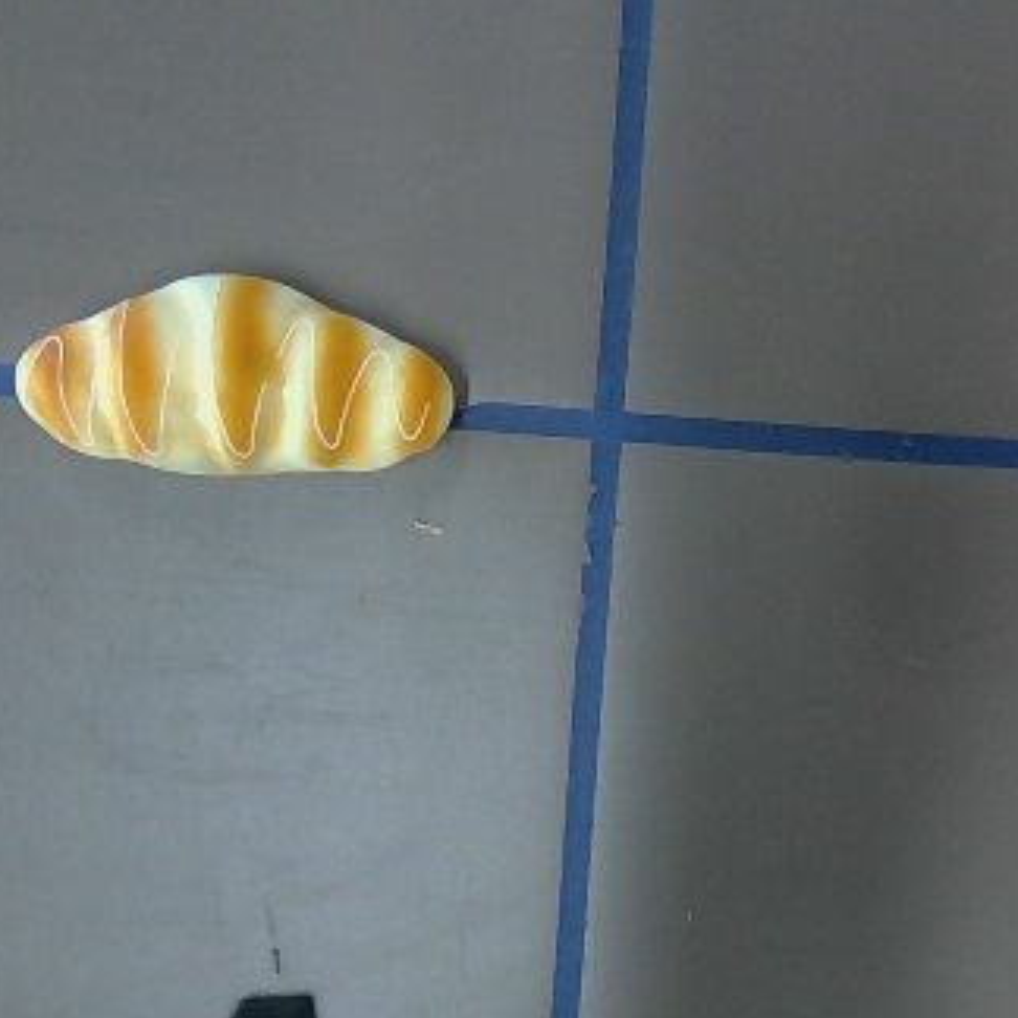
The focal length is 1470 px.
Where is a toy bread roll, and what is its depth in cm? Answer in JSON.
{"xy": [237, 384], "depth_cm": 40.6}
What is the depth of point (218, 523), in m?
0.445
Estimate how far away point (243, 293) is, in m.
0.410
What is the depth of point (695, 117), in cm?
42.8
